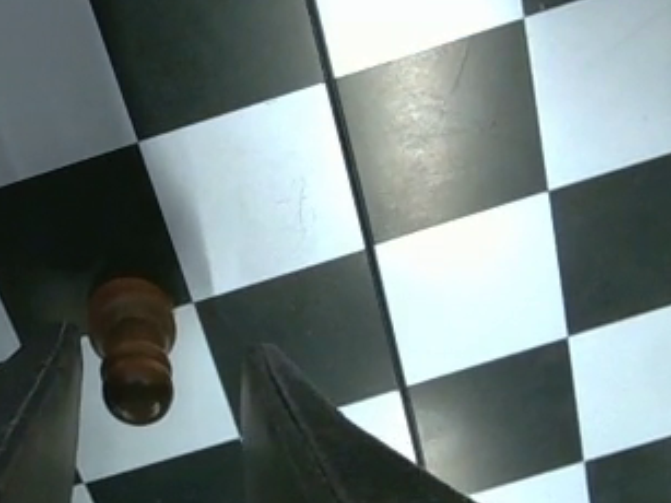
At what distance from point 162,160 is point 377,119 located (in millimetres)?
36

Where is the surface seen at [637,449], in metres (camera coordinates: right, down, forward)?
(0.059, 0.040, 0.205)

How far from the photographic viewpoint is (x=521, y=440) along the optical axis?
197 mm

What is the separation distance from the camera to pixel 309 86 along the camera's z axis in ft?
0.50

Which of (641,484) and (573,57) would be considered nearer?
(573,57)

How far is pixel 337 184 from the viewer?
0.16m

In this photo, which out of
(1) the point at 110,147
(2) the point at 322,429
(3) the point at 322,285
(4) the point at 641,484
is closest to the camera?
(2) the point at 322,429

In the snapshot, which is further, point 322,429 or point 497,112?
point 497,112

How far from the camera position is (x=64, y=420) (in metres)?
0.12

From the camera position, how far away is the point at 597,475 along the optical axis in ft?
0.68

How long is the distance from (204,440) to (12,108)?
2.91 inches

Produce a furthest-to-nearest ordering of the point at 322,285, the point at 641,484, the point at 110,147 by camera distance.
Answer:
the point at 641,484
the point at 322,285
the point at 110,147

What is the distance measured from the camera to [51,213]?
0.497 ft

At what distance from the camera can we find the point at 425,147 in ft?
0.53

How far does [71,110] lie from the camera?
0.475ft

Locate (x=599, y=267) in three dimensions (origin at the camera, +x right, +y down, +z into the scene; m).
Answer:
(0.046, 0.003, 0.182)

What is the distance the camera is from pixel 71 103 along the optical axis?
0.14 meters

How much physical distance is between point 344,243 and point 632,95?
53 millimetres

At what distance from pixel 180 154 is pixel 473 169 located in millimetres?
50

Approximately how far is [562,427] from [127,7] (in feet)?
0.39

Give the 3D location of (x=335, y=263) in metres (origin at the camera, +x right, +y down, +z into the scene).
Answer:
(-0.001, 0.002, 0.169)

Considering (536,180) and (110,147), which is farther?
(536,180)

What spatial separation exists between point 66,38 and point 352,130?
49 mm
